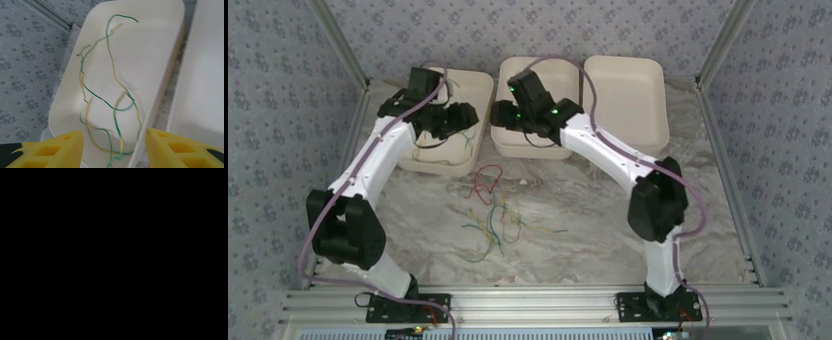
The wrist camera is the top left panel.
Question: From fingertips to the cream-white tray at column 157, row 42, what's the distance? Measure in cm.
Answer: 28

